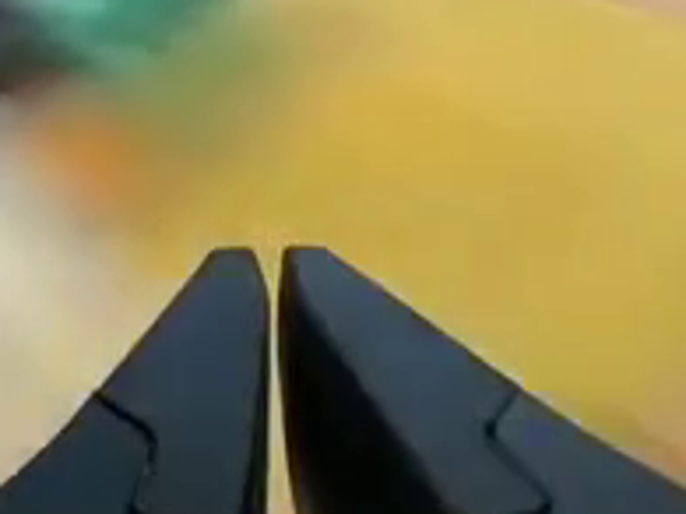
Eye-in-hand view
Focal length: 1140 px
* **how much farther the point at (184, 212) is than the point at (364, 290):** 401 mm
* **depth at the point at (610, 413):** 337 mm
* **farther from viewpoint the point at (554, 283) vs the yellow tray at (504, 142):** The yellow tray at (504, 142)
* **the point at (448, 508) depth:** 65 mm
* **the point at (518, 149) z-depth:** 435 mm
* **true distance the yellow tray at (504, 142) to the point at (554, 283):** 80 mm
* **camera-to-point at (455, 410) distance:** 76 mm
